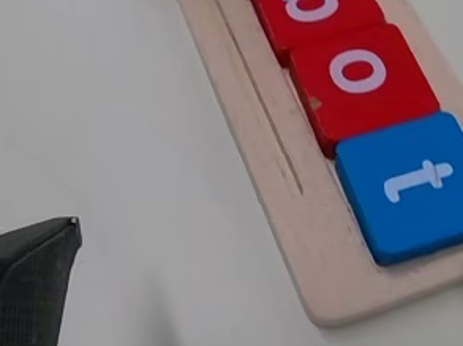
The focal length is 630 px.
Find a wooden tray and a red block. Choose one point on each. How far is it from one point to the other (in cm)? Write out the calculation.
Wooden tray: at (343, 288), depth ≈ 14.9 cm
Red block: at (361, 82), depth ≈ 16.3 cm
Gap across the image ≈ 5.2 cm
Depth gap = 16.3 - 14.9 = 1.4 cm
Straight-line distance = √(gap across the image² + depth gap²) = √(5.2² + 1.4²) = 5.4 cm
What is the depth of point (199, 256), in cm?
15.7
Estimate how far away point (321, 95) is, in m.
0.162
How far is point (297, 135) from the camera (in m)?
0.166
